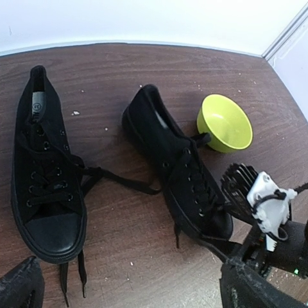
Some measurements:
The lime bowl at [226, 122] within 20 centimeters of the fingers' ends? Reply YES or NO. -> NO
